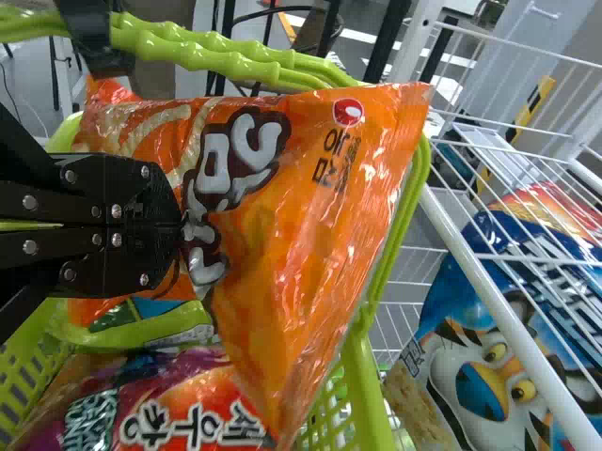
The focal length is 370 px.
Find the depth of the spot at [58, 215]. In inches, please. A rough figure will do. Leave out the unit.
5

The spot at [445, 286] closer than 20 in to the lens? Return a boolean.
True

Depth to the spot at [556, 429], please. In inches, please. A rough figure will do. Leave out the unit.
12

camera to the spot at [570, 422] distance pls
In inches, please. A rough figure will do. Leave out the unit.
6

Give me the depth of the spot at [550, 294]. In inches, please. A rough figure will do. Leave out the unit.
13

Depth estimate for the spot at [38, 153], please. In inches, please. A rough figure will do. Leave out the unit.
4

